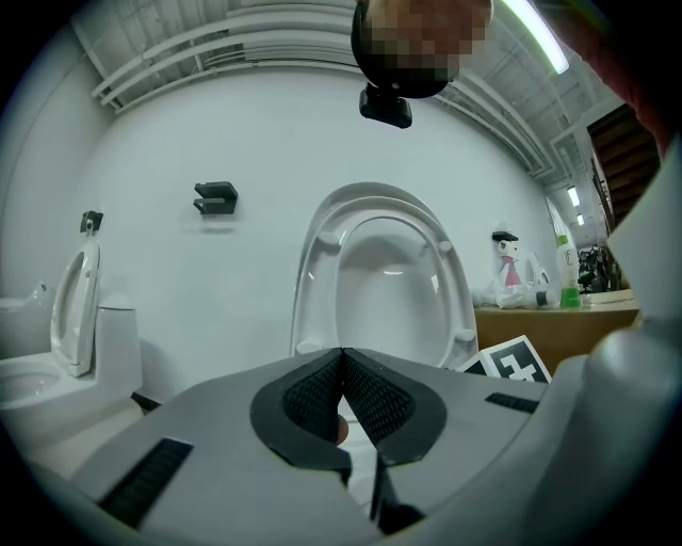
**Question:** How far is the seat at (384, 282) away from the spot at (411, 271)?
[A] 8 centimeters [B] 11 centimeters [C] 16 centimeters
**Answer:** A

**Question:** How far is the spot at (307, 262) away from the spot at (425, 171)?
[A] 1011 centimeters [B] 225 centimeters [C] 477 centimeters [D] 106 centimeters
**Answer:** D

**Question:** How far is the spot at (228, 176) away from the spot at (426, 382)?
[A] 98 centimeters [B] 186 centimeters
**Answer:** A

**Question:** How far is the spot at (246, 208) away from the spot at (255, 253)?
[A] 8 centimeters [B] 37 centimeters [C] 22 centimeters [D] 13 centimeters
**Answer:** C

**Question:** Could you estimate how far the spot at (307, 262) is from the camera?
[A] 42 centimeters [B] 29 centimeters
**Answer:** B

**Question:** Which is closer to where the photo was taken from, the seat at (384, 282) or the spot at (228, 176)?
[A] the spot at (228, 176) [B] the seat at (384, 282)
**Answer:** B

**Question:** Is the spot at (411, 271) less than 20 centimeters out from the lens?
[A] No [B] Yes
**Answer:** A

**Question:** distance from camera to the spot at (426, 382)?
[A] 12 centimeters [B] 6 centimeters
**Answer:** B

